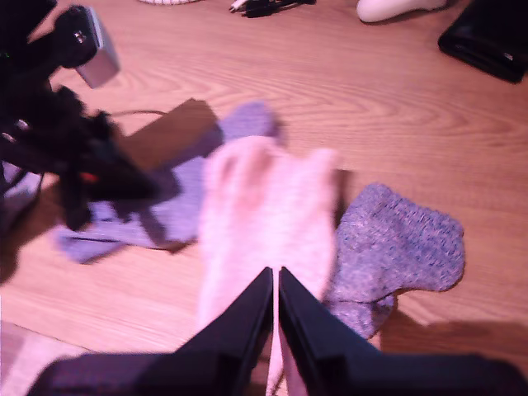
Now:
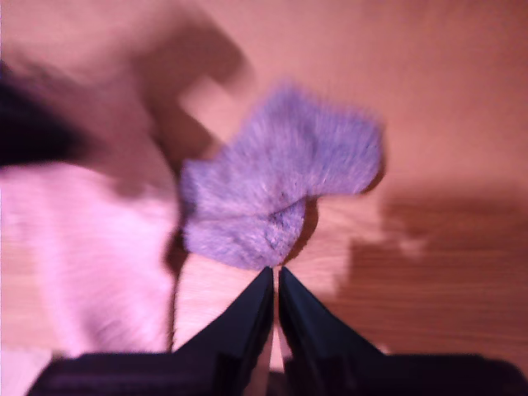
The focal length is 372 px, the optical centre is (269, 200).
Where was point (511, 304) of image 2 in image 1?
out of view
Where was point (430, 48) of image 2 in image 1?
[508, 176]
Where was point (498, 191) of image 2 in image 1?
out of view
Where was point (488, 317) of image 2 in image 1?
out of view
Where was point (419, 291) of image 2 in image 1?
hidden
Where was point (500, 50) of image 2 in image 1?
out of view
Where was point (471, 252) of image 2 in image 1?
out of view
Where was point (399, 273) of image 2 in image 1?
hidden
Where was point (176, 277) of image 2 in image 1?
hidden
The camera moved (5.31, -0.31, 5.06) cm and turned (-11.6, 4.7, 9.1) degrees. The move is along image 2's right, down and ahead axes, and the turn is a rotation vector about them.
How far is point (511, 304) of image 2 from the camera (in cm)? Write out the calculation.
Same point in image 1: out of view, so can't triangulate
Estimated depth ≈ 24.2 cm
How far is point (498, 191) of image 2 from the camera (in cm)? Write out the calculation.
Same point in image 1: out of view, so can't triangulate
Estimated depth ≈ 26.4 cm
